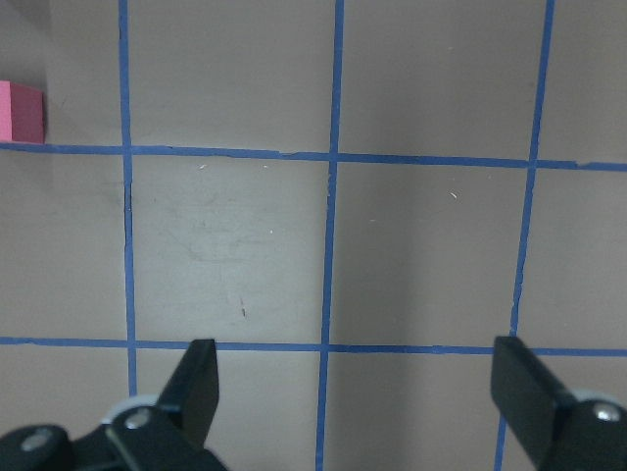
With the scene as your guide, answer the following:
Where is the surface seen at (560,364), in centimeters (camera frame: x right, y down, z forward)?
(31.1, 17.0, 59.4)

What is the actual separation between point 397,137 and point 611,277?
0.327 m

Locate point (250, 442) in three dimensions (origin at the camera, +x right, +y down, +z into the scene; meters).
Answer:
(-0.093, 0.271, 0.595)

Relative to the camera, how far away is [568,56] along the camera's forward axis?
53.3cm

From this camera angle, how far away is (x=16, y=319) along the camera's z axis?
558mm

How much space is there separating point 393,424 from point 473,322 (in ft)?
0.558

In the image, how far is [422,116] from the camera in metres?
0.538

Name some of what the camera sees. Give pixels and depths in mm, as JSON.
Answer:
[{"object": "pinkish-red block", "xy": [20, 110], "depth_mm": 480}]

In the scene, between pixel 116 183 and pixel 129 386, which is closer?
pixel 116 183

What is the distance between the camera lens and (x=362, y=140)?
54.0cm

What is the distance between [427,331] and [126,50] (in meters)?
0.488

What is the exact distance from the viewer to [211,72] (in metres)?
0.522

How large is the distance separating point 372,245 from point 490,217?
14.8cm

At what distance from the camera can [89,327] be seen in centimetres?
56.4

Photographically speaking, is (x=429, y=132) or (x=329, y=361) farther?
(x=329, y=361)

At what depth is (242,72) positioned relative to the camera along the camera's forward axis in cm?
52.3

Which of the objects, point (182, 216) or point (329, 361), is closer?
point (182, 216)

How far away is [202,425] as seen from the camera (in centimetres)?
12.6
